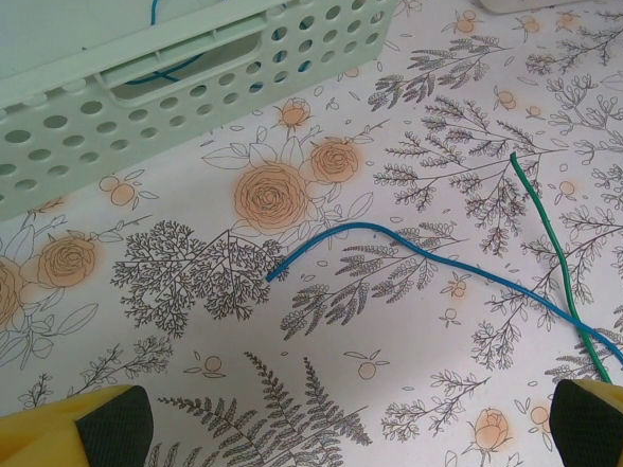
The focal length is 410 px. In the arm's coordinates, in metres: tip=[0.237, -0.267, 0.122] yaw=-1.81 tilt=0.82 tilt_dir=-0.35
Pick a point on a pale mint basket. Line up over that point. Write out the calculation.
Pale mint basket: pixel (76, 125)
Going straight down, the gripper lands at: (323, 404)
Offset right in the picture: about -0.108 m
Offset up in the picture: about 0.110 m
Picture right, in the arm's axes = (cos(yaw), sin(yaw)) = (cos(-1.81), sin(-1.81)) = (-0.237, -0.972)
Picture up, in the arm's axes = (-sin(yaw), cos(yaw)) = (0.972, -0.237)
Move = offset right * picture right + offset up * picture up = -0.108 * (-0.237, -0.972) + 0.110 * (0.972, -0.237) = (0.133, 0.079) m
Target = tip + move = (0.237, -0.267) + (0.133, 0.079) = (0.370, -0.188) m
Distance to move = sqrt(0.133^2 + 0.079^2) = 0.155 m
Lined up already (within 0.02 m)? 0.155 >= 0.02, so no
